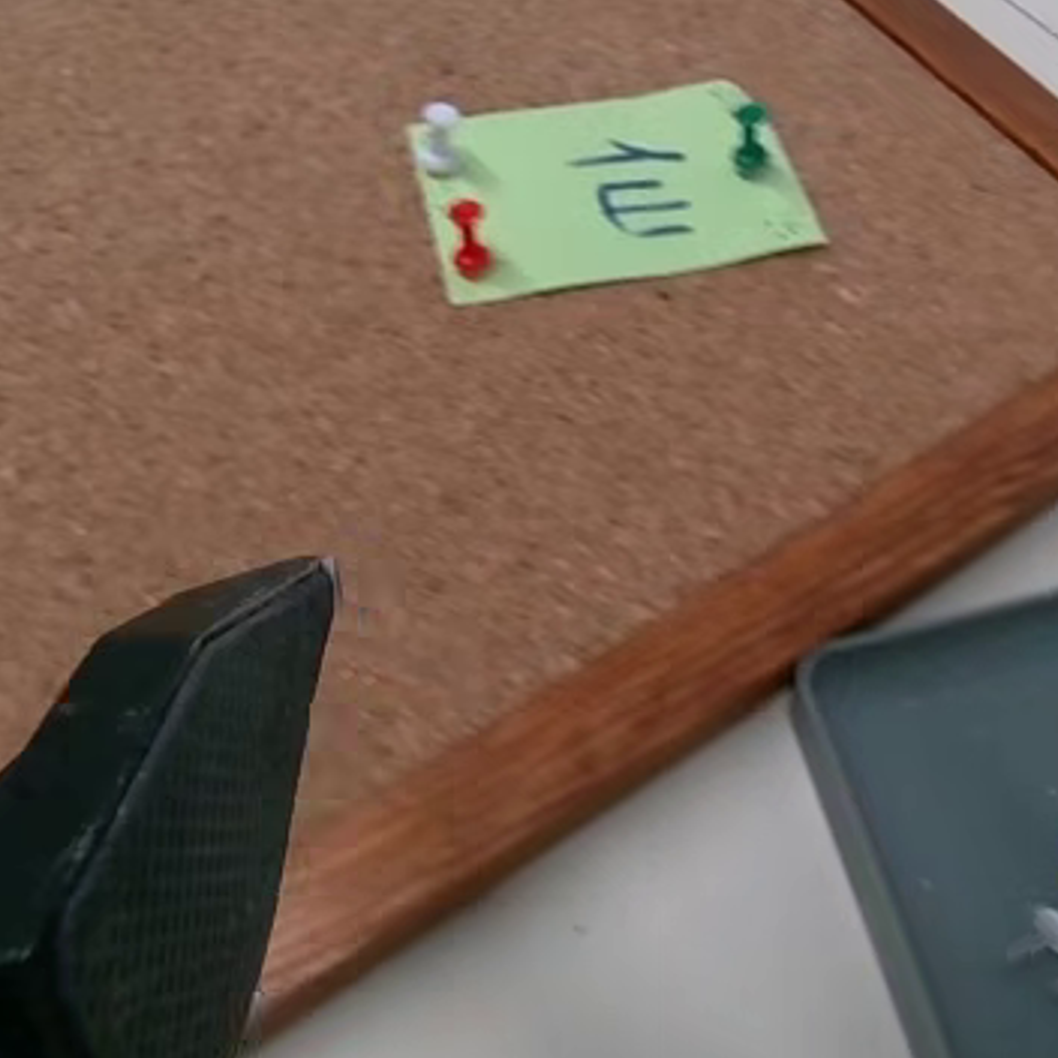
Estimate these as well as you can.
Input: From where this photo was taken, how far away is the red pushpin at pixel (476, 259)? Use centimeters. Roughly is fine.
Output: About 23 cm
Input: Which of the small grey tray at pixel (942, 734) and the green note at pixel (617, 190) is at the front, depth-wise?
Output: The small grey tray
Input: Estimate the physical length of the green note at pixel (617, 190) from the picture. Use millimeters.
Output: About 78 mm
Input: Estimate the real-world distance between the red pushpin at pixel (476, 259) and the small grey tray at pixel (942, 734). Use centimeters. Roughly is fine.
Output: About 12 cm
